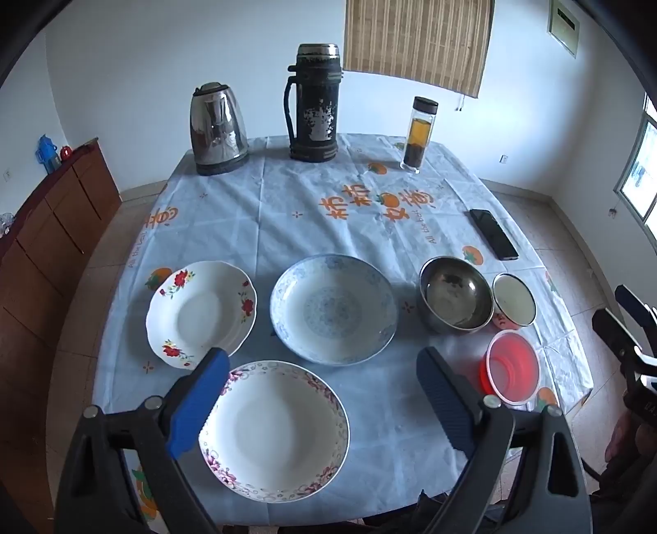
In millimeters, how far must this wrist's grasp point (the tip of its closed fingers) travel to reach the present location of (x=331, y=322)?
219

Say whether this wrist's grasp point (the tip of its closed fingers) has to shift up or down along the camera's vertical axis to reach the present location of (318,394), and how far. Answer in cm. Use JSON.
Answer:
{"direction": "down", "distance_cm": 10.1}

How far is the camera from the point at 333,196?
0.527 m

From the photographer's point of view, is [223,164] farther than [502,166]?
No

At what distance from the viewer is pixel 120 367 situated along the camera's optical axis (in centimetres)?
28.3

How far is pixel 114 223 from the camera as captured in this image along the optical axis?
1.671 meters

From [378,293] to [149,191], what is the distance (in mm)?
2440

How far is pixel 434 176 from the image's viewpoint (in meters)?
0.624

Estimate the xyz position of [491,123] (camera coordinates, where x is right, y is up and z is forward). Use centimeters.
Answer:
(157.3, 145.6, 157.8)

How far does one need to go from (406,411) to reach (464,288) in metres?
0.206

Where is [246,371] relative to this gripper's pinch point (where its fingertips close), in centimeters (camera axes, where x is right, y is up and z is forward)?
(-9.0, -7.5, 15.0)

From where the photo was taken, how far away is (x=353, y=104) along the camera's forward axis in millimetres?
1547

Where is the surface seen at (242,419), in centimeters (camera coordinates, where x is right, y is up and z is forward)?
(-9.7, -16.9, 26.3)

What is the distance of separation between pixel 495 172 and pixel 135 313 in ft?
9.845

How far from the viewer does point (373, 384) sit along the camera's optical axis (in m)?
0.300

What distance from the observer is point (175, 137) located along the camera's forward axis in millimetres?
1539

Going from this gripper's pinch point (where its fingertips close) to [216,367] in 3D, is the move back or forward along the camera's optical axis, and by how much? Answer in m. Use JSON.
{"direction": "back", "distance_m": 0.033}

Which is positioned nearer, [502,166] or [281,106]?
[281,106]

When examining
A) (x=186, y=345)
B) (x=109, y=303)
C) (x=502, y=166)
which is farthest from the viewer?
(x=502, y=166)

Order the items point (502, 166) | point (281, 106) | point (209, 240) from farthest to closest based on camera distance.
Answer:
point (502, 166) > point (281, 106) > point (209, 240)

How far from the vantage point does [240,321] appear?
1.077ft

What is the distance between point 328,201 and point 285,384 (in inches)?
14.83

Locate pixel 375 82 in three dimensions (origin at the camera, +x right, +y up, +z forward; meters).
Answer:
(0.398, 1.467, 1.397)

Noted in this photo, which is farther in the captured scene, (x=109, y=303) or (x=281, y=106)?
(x=281, y=106)

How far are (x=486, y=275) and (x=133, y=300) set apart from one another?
66.4cm

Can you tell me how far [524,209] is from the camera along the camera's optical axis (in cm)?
208.7

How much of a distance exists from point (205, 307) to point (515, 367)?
0.500 meters
